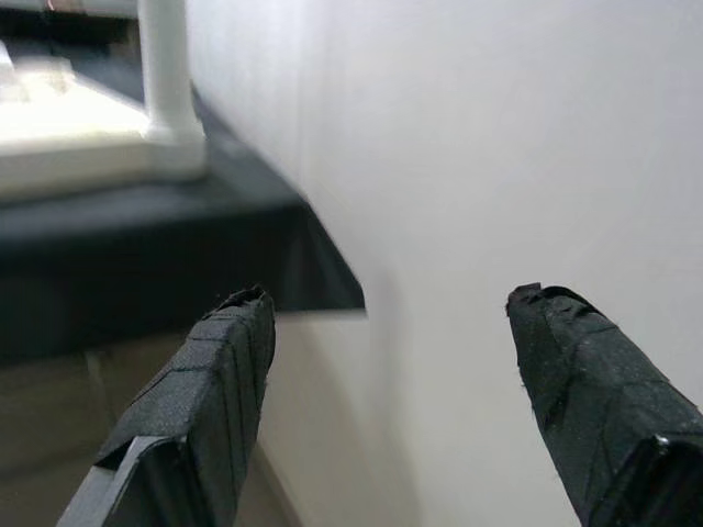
the point at [252, 227] z-depth - 37.2 centimeters
farther from lens, the point at [568, 324] or the point at [414, 147] - the point at [414, 147]
the point at [144, 168] camera distance - 40.3 centimeters
farther of the point at [400, 17] and the point at [622, 493] - the point at [400, 17]
the point at [426, 67] observed depth - 36.3 centimeters
distance between the point at [622, 493] and the point at [568, 324] - 2.8 centimeters
